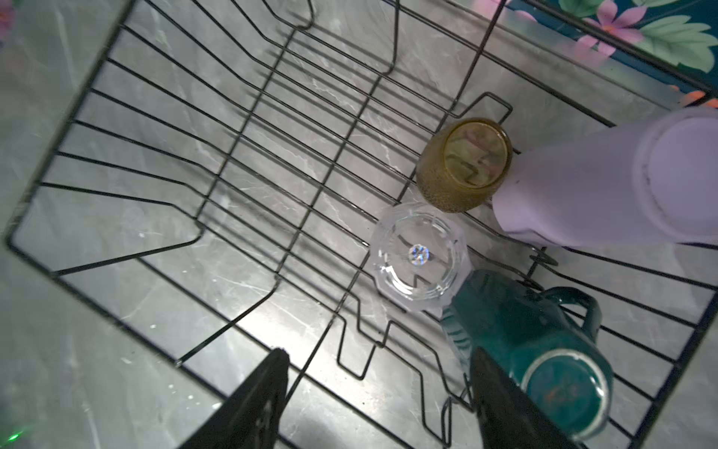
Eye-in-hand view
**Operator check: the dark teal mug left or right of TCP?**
Right

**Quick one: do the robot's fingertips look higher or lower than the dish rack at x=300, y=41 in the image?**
Lower

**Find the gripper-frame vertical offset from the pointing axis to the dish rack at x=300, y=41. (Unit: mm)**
Up 128 mm

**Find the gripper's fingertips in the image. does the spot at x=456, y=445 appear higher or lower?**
Lower

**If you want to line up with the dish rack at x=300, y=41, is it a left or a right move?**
Left

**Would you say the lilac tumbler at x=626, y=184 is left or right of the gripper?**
Right

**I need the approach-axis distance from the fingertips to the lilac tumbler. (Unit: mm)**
Approx. 54 mm

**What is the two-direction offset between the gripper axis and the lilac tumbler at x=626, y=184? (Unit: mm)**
Right 125 mm, up 45 mm

